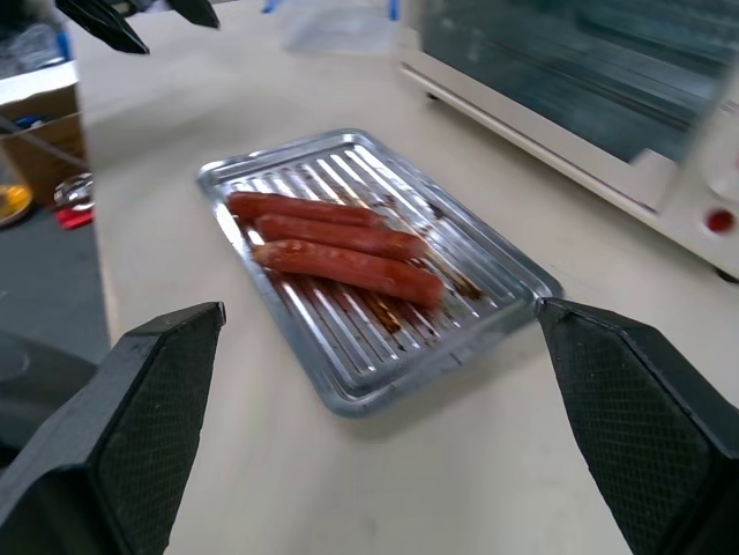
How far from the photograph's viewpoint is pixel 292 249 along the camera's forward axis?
10.20 inches

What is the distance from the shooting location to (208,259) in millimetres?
284

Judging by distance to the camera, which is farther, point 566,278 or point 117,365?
point 566,278

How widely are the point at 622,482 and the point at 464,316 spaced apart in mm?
176

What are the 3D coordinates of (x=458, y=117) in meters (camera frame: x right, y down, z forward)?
(0.090, -0.150, 0.426)

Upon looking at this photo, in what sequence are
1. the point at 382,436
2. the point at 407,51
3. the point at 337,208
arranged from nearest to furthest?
the point at 382,436 < the point at 337,208 < the point at 407,51

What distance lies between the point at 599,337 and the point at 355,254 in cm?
18.3

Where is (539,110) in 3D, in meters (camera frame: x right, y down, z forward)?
(0.124, -0.117, 0.319)

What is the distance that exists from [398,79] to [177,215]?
295 mm

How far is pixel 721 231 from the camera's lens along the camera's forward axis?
24.9 centimetres

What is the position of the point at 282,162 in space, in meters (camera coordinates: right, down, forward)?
(-0.064, -0.090, 0.357)

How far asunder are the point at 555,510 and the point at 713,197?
19.1cm

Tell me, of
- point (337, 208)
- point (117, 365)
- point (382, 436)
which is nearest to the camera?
point (117, 365)

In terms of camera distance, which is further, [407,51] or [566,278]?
[407,51]

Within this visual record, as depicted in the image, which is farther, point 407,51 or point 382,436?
point 407,51

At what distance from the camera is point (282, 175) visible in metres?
0.347

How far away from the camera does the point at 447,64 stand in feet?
1.268

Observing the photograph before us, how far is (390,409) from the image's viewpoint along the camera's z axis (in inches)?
8.33

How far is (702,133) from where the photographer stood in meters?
0.245

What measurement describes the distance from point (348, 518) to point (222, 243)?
18.4 cm

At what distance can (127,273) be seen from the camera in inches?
10.93

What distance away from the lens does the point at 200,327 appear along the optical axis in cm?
8.8

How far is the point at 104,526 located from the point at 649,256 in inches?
12.70
